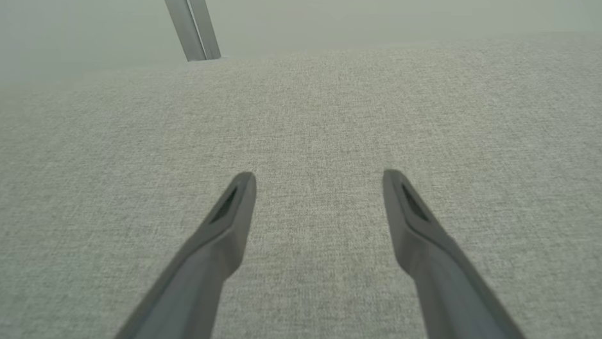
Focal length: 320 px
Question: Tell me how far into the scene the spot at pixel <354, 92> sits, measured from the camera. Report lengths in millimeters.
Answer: 236 millimeters

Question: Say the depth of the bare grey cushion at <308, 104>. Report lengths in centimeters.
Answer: 22.9 centimeters

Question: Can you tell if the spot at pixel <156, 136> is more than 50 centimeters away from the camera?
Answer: no

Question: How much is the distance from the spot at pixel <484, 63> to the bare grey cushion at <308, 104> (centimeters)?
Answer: 15.8 centimeters

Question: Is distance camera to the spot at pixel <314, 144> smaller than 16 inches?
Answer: yes

